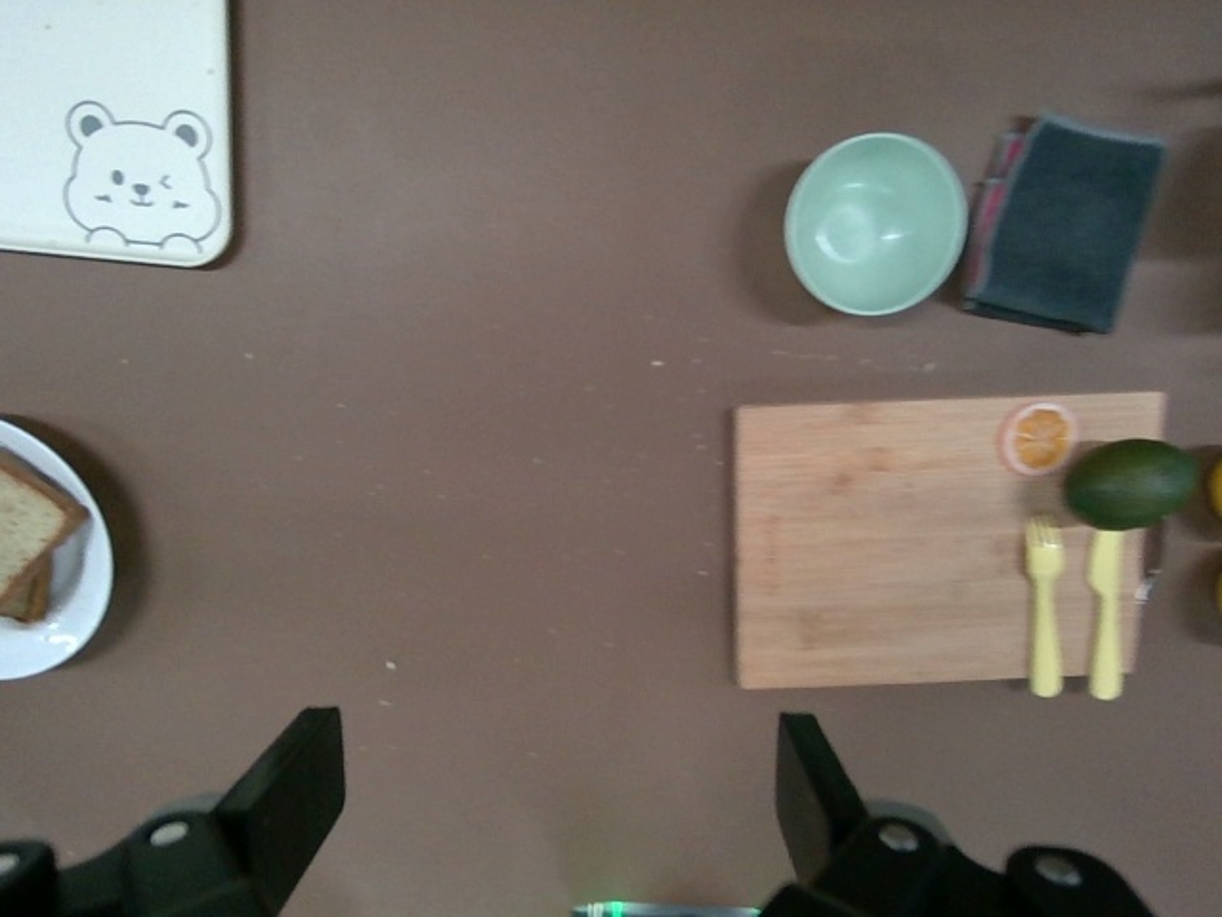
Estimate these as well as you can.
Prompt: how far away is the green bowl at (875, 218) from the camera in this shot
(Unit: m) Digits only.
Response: 0.533

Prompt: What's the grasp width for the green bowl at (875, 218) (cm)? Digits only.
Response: 11.9

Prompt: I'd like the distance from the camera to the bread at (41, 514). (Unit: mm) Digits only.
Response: 554

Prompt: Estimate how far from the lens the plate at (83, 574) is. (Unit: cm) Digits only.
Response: 59.4

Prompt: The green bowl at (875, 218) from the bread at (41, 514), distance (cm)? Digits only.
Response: 66.1

